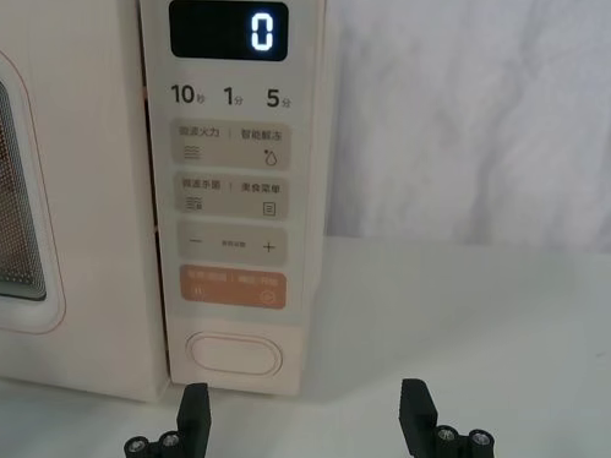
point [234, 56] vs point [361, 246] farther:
point [361, 246]
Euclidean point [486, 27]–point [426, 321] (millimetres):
323
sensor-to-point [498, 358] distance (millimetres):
360
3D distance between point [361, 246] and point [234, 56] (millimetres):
329
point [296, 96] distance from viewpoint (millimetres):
218
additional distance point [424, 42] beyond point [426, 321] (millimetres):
128
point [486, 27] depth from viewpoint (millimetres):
515
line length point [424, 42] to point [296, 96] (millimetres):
363
